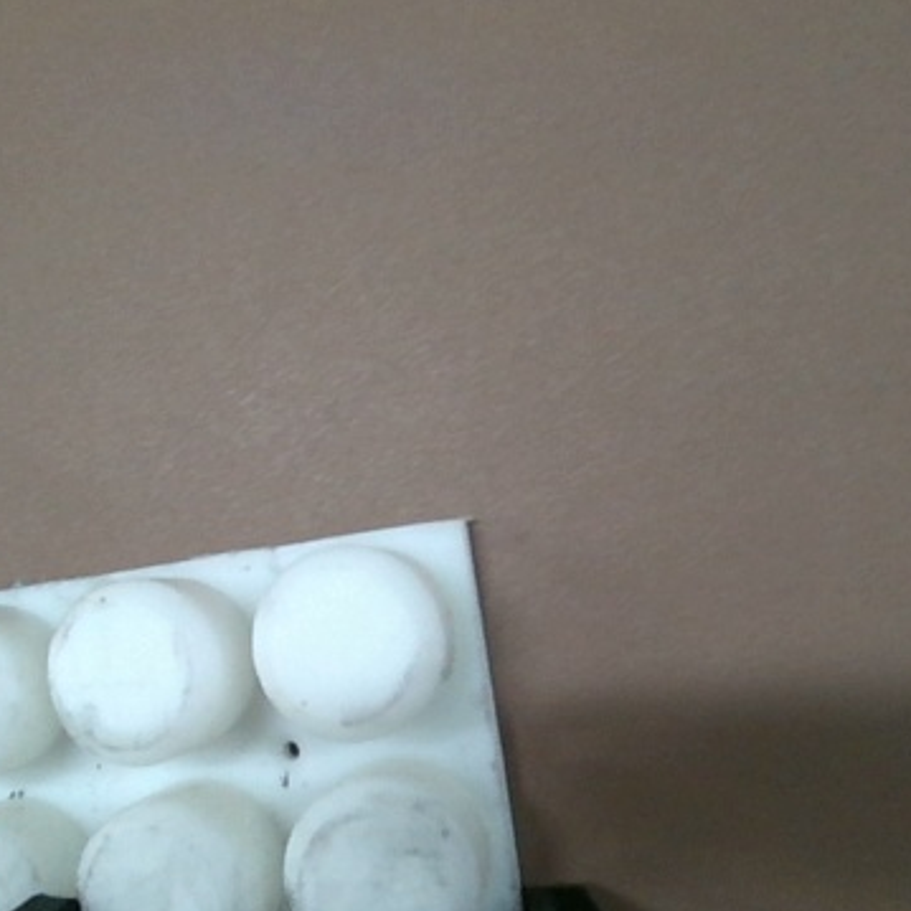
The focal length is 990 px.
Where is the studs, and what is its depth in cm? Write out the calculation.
Pixel: (150, 668)
Opposite edges: (49, 682), (250, 656)
Apparent span = sqrt((250 - 49)^2 + (682 - 656)^2) = 203 px
Actual span ≈ 2.9 cm
Distance = focal length * actual span / apparent span = 990 * 2.9 / 203 = 14.1 cm
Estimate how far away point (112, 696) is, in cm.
13.9
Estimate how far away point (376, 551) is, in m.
0.139
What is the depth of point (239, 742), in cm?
15.4
